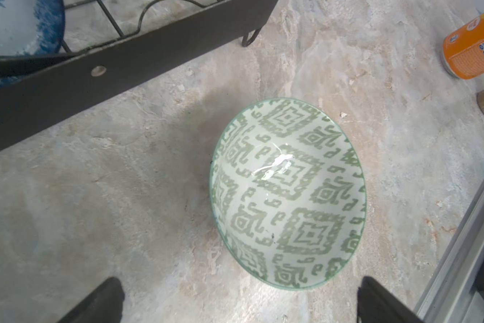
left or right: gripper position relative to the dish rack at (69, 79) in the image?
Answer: right
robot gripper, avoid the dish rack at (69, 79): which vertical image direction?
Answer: down
